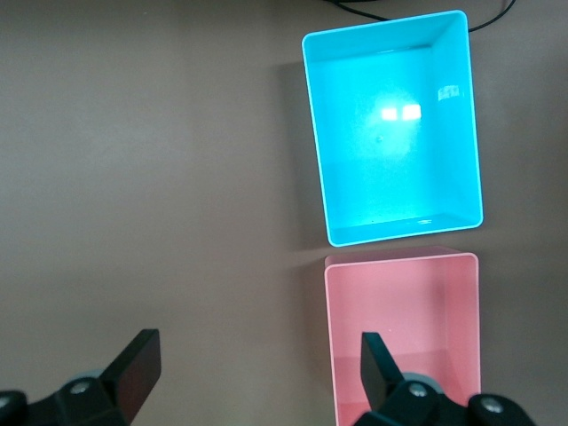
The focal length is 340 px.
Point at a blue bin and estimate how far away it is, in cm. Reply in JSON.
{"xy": [391, 90], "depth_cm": 60.3}
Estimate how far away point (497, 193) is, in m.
0.62
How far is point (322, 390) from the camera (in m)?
0.67
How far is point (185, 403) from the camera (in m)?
0.67
